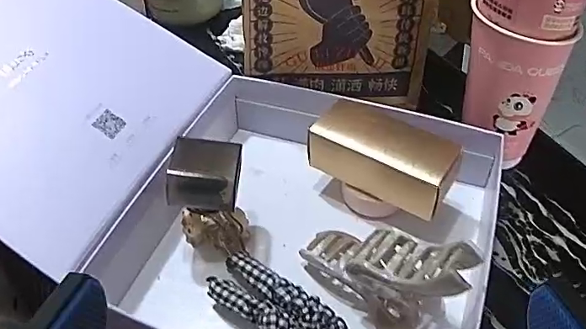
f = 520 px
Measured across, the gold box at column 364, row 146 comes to 5.8cm.
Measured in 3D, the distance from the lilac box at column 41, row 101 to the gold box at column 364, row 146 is 22.6cm.
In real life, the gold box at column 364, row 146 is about 10.2cm long.
